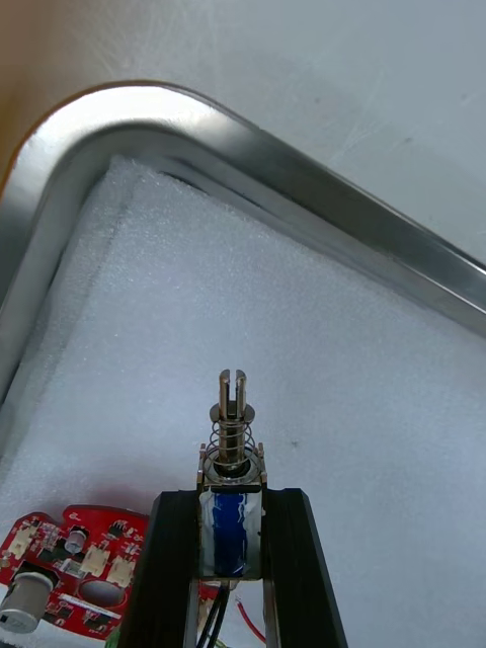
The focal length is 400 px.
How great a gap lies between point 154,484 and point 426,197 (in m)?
0.149

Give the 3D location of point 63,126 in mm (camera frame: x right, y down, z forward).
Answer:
(-42, -47, 98)

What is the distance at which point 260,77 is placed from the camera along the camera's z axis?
126 mm

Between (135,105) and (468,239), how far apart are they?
0.123 m

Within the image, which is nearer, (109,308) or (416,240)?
(416,240)

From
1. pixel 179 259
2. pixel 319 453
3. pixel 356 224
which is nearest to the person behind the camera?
pixel 356 224

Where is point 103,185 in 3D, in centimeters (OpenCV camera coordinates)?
(-3.9, -3.9, 11.9)

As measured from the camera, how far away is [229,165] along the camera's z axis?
10.4cm

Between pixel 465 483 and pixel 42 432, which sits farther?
pixel 465 483

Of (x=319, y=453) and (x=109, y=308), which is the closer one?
(x=109, y=308)

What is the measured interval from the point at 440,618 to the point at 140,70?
0.267 metres

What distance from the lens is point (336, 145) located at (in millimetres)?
133

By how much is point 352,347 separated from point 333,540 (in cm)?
9.0

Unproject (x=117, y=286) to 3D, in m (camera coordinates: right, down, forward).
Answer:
(-0.039, -0.010, 0.135)

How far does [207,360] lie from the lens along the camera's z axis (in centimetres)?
14.5

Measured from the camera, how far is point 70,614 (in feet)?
0.564

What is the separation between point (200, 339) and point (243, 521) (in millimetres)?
66

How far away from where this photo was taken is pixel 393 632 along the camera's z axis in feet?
0.628

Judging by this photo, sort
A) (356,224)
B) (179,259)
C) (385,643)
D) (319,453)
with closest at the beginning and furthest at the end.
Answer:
(356,224) → (179,259) → (319,453) → (385,643)

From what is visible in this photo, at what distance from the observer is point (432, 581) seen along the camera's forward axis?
18.4cm

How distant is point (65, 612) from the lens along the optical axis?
0.172 metres

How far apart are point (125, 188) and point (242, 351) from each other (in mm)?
68

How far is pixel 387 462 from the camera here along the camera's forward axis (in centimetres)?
16.4
